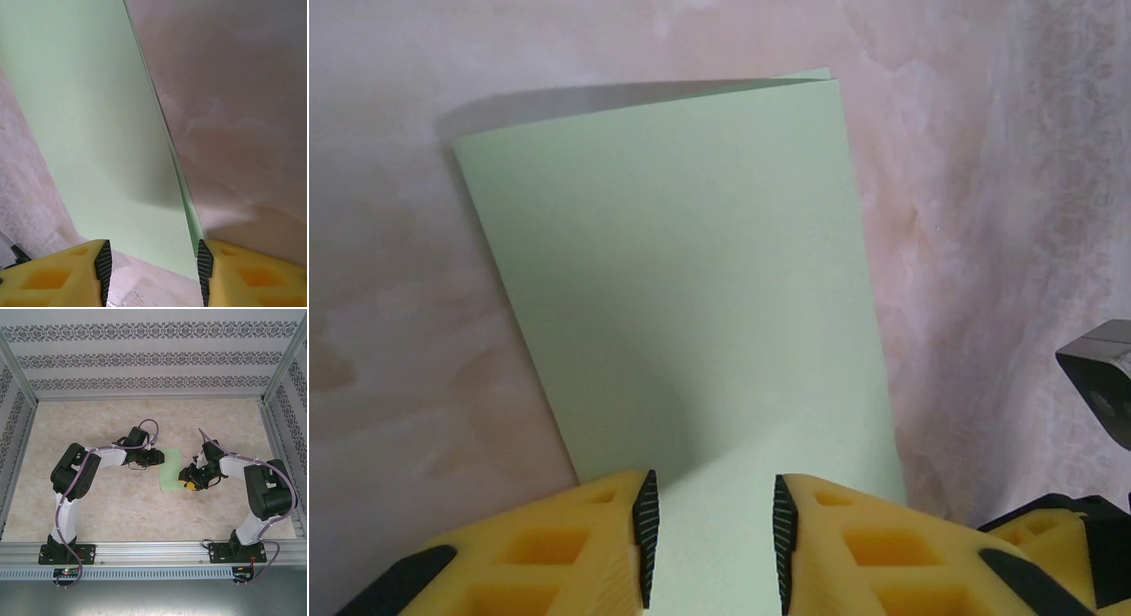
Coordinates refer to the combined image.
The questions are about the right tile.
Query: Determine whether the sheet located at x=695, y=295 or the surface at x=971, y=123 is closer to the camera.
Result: sheet located at x=695, y=295
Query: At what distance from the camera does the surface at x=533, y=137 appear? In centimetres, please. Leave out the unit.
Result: 7.9
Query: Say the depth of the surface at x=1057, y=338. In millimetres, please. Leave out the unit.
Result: 276
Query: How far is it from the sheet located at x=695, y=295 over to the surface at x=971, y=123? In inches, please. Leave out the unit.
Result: 5.7
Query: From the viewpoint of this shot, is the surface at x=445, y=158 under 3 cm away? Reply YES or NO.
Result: NO.
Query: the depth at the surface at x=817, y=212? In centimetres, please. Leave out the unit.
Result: 12.8
